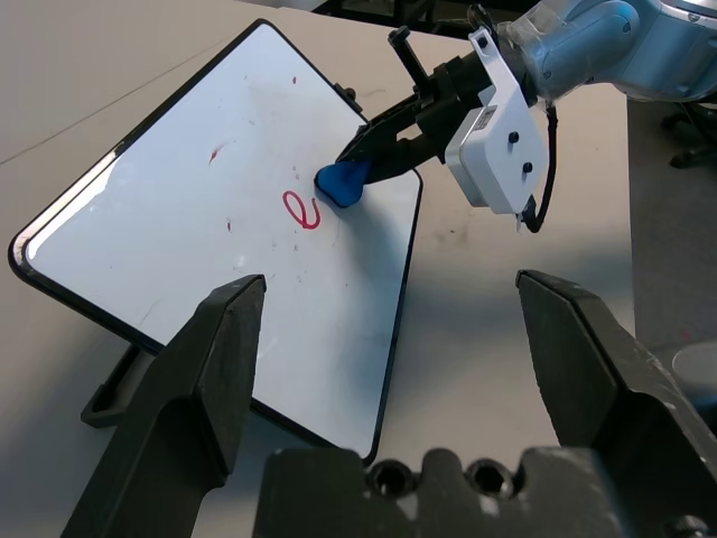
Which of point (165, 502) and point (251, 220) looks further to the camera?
point (251, 220)

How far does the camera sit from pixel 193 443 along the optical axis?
8.3cm

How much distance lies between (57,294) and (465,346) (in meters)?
0.249

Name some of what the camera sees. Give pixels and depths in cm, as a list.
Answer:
- whiteboard (224, 214): 25.7 cm

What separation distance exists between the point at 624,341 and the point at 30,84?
0.686 meters

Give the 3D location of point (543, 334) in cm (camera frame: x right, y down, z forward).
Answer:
(4.5, 1.5, 10.8)

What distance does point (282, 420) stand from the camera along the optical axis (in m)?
0.229

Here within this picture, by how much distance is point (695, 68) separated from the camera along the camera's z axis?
27.2cm

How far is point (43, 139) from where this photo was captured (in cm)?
45.7

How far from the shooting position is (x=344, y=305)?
0.977ft

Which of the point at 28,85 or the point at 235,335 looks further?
the point at 28,85

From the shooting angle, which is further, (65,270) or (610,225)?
(610,225)

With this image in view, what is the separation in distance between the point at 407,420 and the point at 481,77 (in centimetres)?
21.6

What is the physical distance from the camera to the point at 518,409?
11.34 inches

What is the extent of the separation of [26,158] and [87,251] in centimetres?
32.9

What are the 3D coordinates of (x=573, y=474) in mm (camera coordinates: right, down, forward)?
(29, 27, 59)

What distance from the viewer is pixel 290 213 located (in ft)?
0.971

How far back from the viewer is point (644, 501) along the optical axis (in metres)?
0.074
